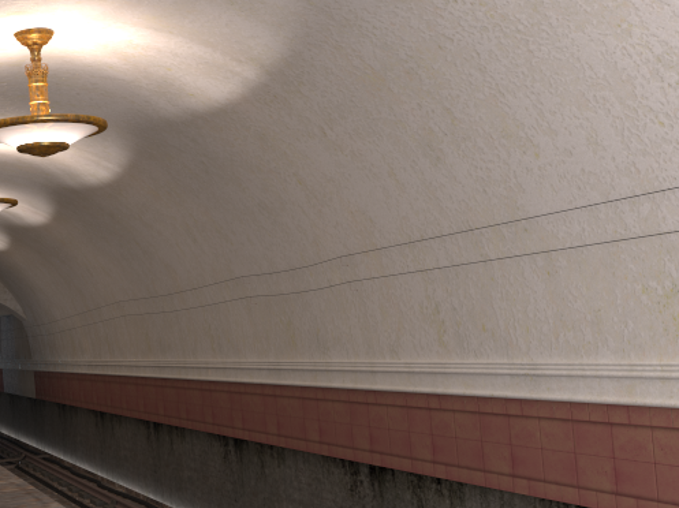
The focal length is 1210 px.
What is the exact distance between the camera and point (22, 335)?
97.9ft

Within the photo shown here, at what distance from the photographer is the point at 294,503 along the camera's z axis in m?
13.1

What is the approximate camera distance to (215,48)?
917cm

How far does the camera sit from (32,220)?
1915cm

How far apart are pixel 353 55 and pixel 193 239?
623 cm

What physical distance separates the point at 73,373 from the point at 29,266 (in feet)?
7.64

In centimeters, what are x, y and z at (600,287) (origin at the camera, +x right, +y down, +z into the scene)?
(158, 21, 752)

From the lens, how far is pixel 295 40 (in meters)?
8.47

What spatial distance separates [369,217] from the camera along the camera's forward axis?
9.95m

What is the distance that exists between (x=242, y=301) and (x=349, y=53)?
5.78 metres

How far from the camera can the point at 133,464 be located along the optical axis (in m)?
20.0

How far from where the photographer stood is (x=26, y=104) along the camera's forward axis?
38.8 ft

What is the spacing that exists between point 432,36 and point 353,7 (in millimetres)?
557

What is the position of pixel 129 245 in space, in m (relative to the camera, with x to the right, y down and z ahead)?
(-2.89, -0.12, 16.50)

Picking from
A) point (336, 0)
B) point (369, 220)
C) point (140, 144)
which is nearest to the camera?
point (336, 0)

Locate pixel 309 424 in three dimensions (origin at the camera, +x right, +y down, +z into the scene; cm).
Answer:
(-31, 172, 1223)

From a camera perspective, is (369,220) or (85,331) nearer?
(369,220)

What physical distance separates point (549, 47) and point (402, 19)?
1.08 m

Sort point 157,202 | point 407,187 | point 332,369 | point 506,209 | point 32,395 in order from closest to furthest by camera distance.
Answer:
point 506,209
point 407,187
point 332,369
point 157,202
point 32,395

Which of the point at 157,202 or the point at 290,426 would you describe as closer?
the point at 290,426

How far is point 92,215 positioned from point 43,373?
11.7 meters

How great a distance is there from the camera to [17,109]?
39.6 ft

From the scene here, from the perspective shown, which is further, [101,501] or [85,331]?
[85,331]
